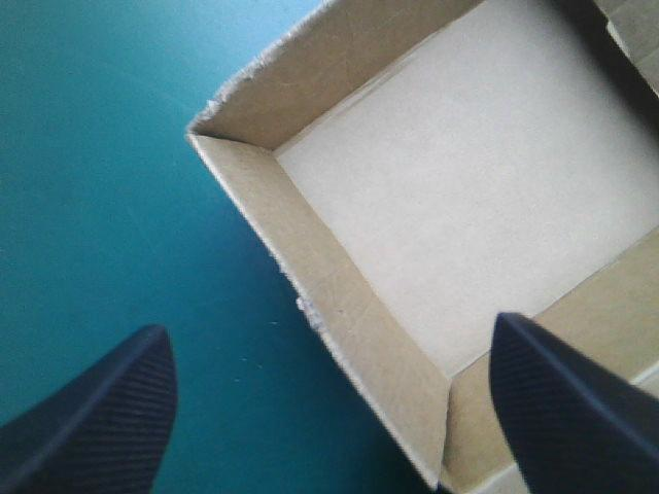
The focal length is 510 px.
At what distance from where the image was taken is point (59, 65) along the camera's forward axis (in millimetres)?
338

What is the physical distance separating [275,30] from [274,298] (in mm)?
171

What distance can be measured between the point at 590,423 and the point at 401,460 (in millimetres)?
257

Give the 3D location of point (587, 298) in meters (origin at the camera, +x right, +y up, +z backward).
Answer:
(0.145, -0.043, -0.284)

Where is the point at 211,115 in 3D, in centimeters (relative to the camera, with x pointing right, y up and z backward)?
(-4.9, 4.6, -22.0)

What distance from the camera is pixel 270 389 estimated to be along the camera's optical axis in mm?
318

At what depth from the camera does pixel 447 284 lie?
312 millimetres

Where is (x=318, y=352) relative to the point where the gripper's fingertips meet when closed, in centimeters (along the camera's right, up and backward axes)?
(-0.6, -5.0, -19.6)

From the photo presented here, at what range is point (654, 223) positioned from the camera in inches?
11.95

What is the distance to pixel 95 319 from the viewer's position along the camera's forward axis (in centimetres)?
33.0

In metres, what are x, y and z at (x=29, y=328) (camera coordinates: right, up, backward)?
(-0.192, -0.070, -0.333)

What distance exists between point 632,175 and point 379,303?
0.553ft

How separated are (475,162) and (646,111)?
0.10 m

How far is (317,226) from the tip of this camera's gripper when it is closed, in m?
0.18

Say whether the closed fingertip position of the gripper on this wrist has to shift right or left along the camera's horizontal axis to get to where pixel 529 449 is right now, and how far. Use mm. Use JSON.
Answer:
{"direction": "right", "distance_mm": 38}

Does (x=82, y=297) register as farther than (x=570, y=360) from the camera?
Yes

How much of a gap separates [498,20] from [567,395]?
28.4 cm

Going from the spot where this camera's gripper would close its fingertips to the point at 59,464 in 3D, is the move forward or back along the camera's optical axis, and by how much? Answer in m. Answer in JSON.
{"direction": "back", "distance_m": 0.048}

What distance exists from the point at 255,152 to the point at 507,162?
15.2 centimetres

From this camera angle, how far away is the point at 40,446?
0.07 metres

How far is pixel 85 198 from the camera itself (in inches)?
13.12

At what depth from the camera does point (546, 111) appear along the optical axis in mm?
311

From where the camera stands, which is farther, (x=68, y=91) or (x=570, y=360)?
(x=68, y=91)

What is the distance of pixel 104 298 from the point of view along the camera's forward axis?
1.081 ft

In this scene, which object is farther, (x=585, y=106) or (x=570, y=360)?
(x=585, y=106)
